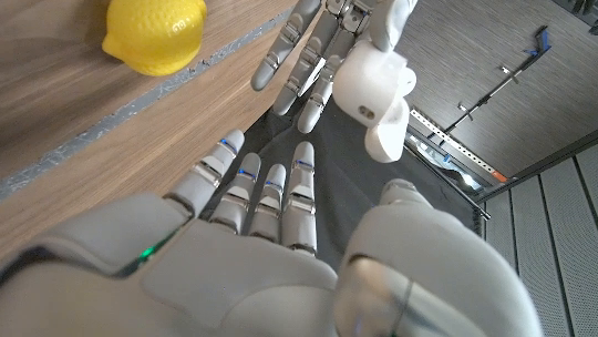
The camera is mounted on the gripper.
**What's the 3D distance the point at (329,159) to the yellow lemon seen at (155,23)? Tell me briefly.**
Looks like 0.6 m.

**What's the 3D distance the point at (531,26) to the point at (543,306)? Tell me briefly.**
Looks like 1.4 m.

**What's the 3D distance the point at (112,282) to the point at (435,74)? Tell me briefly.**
Looks like 2.1 m.

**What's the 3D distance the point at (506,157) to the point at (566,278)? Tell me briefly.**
Looks like 0.9 m.

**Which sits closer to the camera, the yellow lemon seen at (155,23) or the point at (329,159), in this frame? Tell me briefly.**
The closer one is the yellow lemon seen at (155,23).

